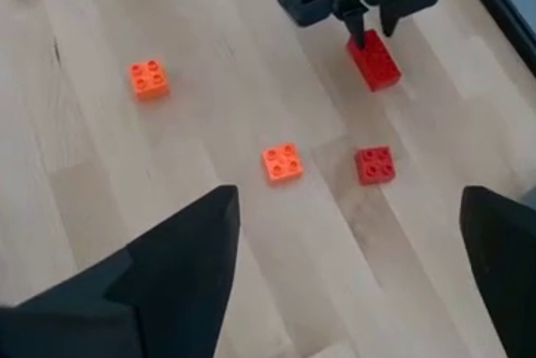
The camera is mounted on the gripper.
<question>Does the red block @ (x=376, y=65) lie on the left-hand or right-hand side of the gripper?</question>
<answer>right</answer>
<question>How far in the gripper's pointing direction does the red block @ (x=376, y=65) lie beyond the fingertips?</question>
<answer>40.8 cm</answer>
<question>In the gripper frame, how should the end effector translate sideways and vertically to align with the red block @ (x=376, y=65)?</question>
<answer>6.6 cm right, 5.5 cm down</answer>
